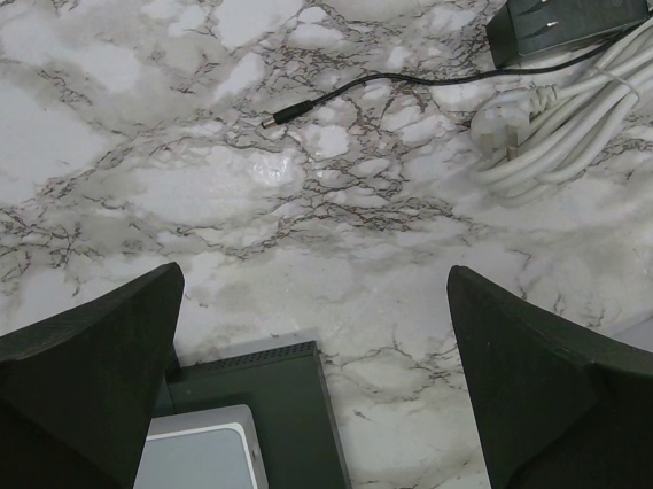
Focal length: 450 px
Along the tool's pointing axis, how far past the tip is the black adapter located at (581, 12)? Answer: 6.3in.
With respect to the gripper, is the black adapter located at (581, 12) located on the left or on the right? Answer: Right.
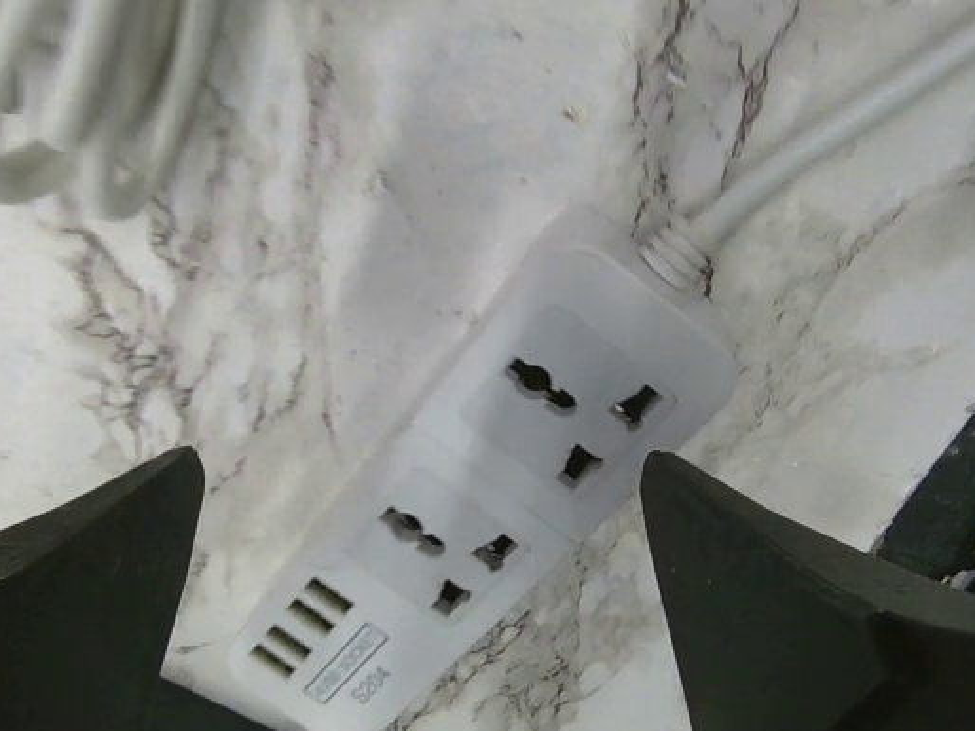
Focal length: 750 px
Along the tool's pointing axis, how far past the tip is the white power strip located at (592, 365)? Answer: 0.6in.
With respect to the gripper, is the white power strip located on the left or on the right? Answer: Right.
